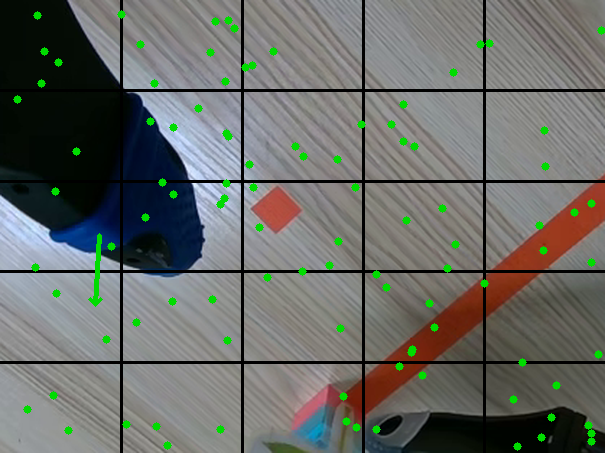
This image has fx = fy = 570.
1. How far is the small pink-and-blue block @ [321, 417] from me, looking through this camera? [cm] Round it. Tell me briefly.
Approximately 31 cm.
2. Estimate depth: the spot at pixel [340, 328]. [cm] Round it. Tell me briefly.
I'd say 33 cm.
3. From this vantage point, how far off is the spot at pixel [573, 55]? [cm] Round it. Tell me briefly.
27 cm or so.
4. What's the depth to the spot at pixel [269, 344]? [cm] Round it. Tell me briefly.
About 33 cm.
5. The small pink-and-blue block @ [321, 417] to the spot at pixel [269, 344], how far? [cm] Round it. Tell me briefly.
Estimated: 5 cm.
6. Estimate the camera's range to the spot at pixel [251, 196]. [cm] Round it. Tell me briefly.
Around 31 cm.
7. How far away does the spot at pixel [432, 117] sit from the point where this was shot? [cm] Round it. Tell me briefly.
29 cm or so.
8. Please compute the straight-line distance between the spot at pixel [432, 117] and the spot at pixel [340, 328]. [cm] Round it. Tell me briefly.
approx 13 cm
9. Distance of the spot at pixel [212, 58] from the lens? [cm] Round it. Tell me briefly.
29 cm or so.
